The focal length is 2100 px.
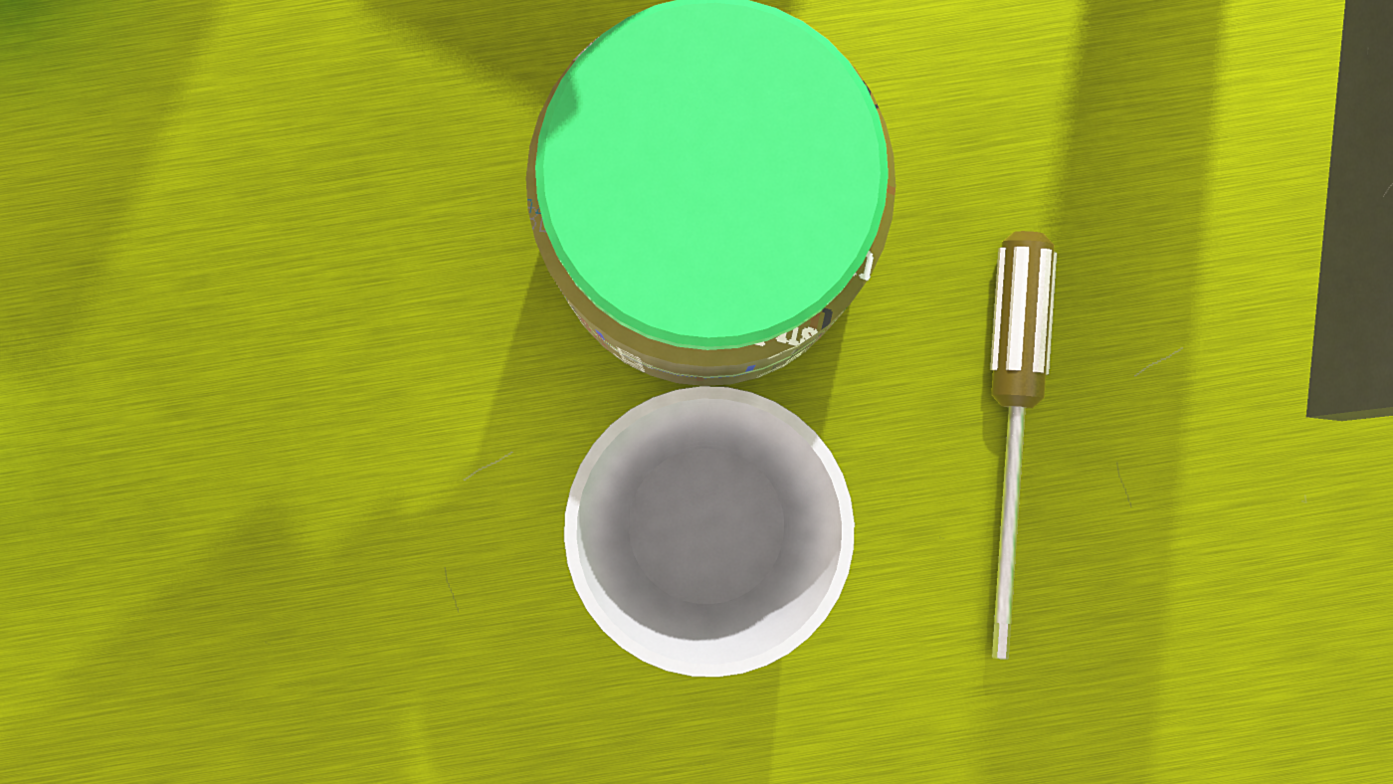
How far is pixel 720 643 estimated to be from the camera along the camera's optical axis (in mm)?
544

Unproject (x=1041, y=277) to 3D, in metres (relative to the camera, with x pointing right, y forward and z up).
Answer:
(0.097, 0.591, 0.032)

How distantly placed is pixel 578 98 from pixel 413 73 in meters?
0.133

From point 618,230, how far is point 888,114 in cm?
14.8

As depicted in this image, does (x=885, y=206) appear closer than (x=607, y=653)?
Yes

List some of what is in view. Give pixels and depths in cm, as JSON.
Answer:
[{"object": "cup", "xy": [708, 531], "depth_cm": 59.9}, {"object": "jar", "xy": [710, 188], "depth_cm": 48.8}]

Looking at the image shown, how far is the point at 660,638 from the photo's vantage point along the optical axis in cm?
53.8

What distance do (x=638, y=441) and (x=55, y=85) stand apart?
0.207 m

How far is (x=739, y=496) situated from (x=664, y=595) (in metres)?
0.035

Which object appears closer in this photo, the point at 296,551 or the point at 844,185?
the point at 844,185

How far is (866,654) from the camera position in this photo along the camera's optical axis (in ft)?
1.972

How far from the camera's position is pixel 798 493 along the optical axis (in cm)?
56.9

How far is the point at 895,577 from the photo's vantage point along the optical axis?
602 mm

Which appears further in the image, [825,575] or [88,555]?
[88,555]

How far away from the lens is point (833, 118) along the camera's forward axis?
48.9cm

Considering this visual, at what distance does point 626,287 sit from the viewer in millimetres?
487

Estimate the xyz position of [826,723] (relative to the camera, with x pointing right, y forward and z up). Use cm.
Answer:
(3.7, 60.0, -9.5)

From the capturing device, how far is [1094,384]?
605mm
